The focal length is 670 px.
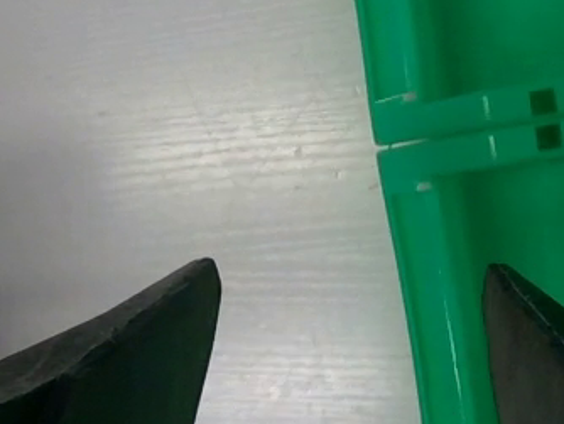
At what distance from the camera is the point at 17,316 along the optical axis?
318 millimetres

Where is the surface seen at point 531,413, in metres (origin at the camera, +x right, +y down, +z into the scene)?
(0.039, 0.032, 0.101)

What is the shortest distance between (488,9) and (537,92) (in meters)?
0.08

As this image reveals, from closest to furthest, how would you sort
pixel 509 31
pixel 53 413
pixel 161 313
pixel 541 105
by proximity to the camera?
pixel 53 413 → pixel 161 313 → pixel 541 105 → pixel 509 31

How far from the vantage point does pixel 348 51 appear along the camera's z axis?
10.15 inches

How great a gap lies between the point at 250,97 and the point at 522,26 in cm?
11.0

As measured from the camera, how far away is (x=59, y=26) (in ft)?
0.97

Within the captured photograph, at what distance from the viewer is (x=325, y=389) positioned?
0.906ft

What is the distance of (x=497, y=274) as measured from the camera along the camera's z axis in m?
0.13

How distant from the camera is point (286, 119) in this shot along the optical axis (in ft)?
0.88

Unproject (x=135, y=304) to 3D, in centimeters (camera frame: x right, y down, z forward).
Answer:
(-2.5, 1.6, 12.0)

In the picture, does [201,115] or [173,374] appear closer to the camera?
[173,374]

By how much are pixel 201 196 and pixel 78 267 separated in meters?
0.07

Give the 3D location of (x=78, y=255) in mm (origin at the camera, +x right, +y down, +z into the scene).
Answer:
(-88, 19, 305)

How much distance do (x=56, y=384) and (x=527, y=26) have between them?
210 millimetres

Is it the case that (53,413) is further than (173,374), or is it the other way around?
(173,374)

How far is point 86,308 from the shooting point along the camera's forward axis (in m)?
0.31

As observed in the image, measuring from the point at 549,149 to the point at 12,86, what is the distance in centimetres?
23.7

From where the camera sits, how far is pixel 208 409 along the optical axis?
29.4 centimetres

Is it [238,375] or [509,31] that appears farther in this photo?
[238,375]

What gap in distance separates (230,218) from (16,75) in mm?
116

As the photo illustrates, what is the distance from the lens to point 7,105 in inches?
12.13

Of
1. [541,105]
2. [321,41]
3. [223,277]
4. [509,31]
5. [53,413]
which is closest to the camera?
[53,413]
